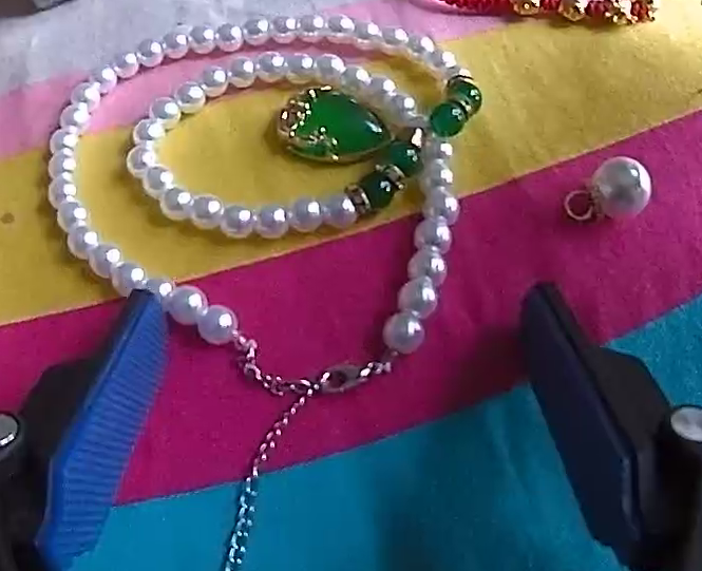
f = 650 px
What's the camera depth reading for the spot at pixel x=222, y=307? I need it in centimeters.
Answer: 12.9
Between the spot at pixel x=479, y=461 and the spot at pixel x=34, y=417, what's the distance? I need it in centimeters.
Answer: 7.8
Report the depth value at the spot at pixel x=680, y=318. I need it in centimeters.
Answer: 12.9
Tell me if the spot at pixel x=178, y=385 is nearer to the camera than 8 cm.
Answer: no
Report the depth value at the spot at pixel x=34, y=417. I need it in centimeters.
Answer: 8.4
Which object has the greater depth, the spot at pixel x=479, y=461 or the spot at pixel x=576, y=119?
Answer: spot at pixel x=576, y=119
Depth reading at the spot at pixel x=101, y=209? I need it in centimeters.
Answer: 14.2
